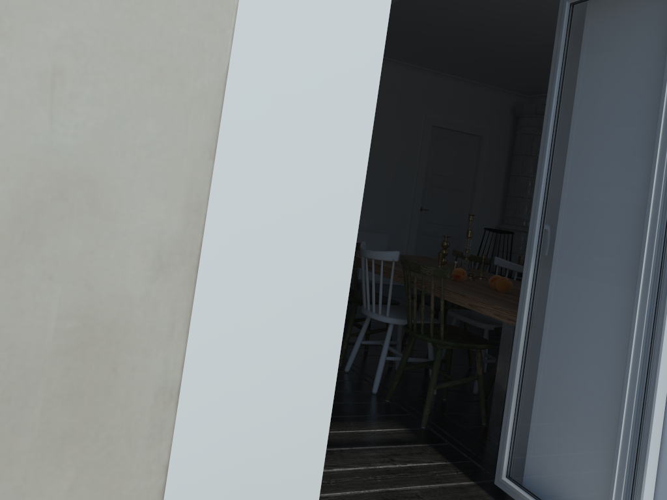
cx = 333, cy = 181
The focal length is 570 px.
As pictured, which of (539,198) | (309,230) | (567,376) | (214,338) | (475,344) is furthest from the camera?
(567,376)

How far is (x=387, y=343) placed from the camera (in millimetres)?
3398

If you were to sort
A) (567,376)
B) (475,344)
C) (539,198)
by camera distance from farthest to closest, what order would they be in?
1. (567,376)
2. (475,344)
3. (539,198)

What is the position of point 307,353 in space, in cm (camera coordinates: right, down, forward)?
(-5, 35, 115)

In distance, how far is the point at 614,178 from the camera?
51.4 ft

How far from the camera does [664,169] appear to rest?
1.83 metres

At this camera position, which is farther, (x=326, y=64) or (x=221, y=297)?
(x=326, y=64)

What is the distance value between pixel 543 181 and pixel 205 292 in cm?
165

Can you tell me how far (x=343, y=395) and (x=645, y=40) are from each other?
1597cm

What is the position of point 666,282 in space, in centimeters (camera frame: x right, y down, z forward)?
(104, 32, 180)

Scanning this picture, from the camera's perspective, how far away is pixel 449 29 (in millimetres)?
6266

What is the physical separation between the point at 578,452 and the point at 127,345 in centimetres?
1588

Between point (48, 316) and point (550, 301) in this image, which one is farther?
point (550, 301)

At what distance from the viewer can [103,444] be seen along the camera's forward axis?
2.99ft

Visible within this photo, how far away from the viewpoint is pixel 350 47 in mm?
1167

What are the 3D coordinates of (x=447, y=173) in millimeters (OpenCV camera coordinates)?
(1702, -121, 8542)

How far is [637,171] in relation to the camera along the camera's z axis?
15.7 m

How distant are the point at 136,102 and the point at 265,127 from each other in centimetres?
26

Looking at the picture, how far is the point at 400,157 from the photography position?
8133 millimetres

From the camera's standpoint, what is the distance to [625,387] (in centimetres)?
184

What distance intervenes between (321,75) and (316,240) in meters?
0.33

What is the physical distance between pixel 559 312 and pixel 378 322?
11.1m

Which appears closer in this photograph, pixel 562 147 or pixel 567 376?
pixel 567 376
